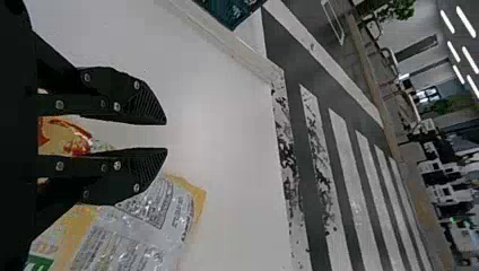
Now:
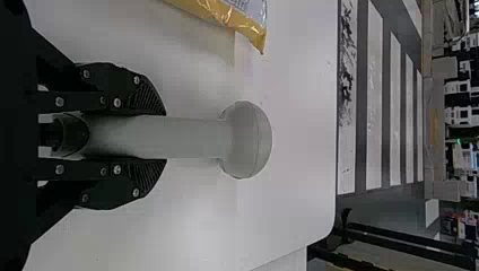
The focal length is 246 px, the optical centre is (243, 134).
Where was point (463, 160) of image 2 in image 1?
[465, 241]
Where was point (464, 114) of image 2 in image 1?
[447, 192]
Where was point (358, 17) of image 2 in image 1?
[323, 124]
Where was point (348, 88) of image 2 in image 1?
[327, 192]
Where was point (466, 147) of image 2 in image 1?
[462, 226]
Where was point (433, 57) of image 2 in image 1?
[399, 143]
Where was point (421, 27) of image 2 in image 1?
[381, 120]
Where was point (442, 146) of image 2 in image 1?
[438, 228]
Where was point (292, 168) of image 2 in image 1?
out of view
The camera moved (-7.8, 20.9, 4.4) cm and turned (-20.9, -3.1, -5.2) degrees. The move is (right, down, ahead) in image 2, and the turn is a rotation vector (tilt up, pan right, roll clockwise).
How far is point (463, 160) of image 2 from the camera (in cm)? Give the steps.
In image 1: (465, 241)
Lens distortion: small
Without the rotation = (465, 241) rotated by (20.9, 3.1, 5.2) degrees = (460, 167)
Shift in y = 167 - 160 = 7 px, too small to triangulate
Depth ≈ 684.1 cm
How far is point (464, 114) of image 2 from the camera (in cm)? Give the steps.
In image 1: (447, 192)
Lens distortion: small
Without the rotation = (447, 192) rotated by (20.9, 3.1, 5.2) degrees = (461, 121)
Shift in y = 121 - 114 = 7 px, too small to triangulate
Depth ≈ 693.7 cm
